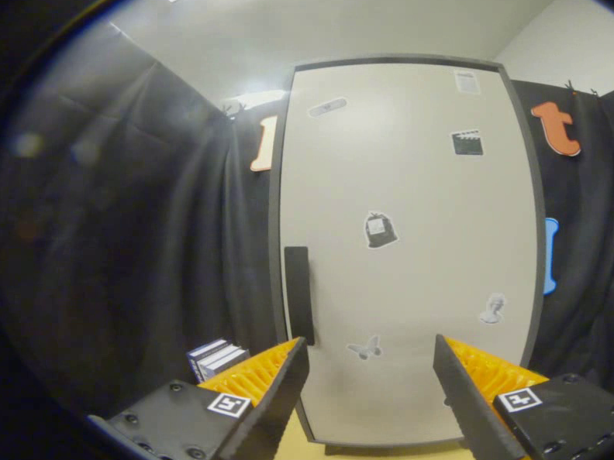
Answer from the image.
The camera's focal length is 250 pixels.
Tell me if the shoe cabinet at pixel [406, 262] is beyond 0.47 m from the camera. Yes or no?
no
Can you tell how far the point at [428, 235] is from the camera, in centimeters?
That's 28.9 cm.
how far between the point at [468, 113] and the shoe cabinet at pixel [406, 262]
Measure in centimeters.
Approximately 26.6 cm.
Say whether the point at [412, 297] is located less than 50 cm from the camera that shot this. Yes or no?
yes
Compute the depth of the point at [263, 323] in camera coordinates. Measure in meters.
0.996 m from the camera.
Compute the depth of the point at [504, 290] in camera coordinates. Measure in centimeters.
Roughly 24.9 cm from the viewpoint.
